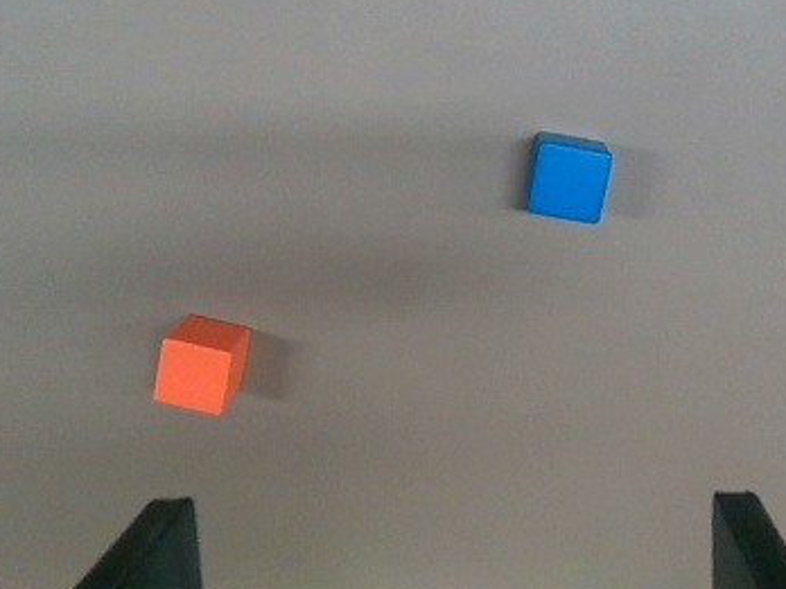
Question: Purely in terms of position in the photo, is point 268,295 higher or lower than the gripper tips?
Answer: Higher.

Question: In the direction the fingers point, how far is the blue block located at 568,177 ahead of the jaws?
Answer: 42.7 cm.

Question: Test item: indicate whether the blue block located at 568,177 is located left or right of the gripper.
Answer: Right.

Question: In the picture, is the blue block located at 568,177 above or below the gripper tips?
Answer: Above.

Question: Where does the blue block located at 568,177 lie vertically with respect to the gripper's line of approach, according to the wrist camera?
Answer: 2.0 cm up.

